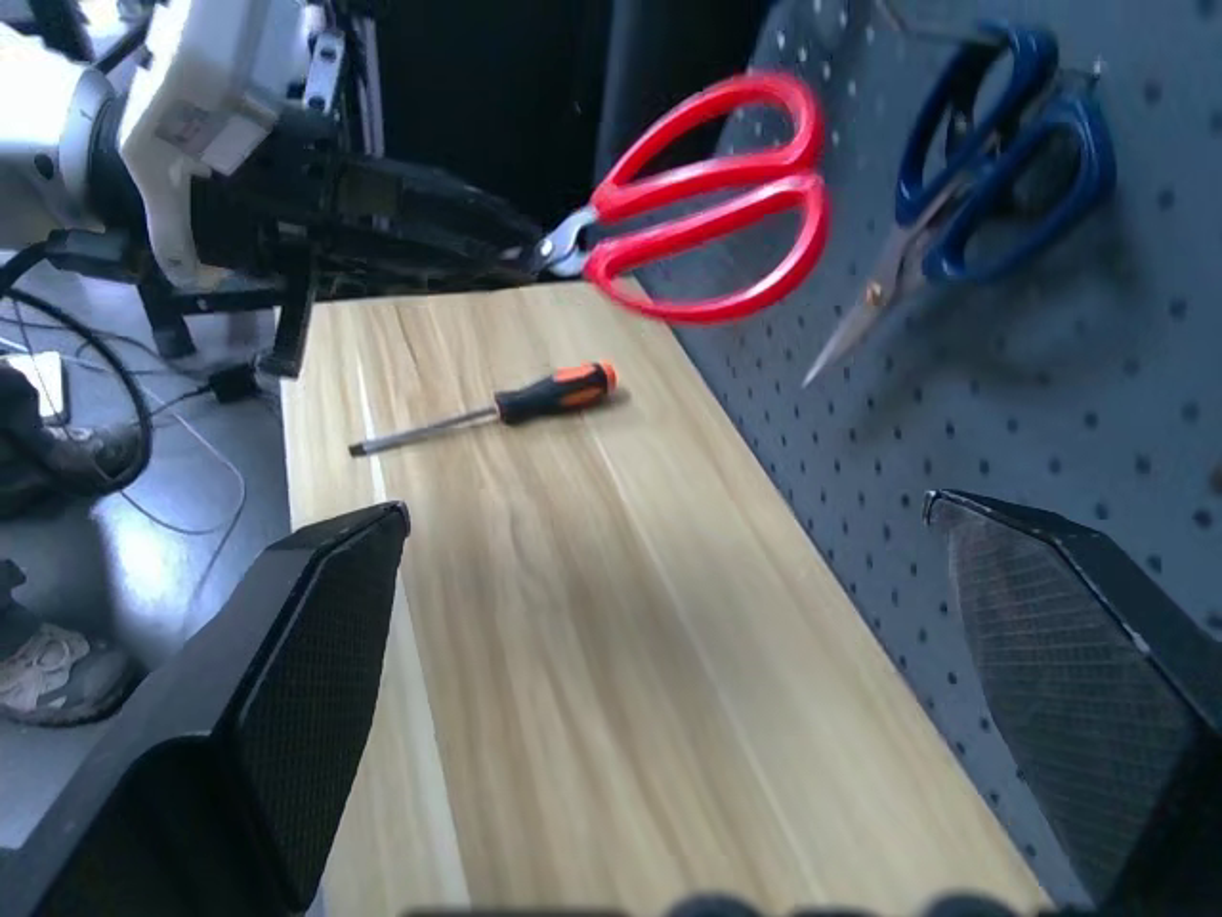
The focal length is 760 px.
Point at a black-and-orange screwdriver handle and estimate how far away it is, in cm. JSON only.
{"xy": [569, 390], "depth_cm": 49.7}
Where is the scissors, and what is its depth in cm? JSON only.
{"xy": [1041, 142], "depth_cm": 23.4}
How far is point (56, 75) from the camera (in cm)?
22.3
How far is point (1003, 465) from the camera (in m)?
0.303
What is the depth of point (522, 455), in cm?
46.8
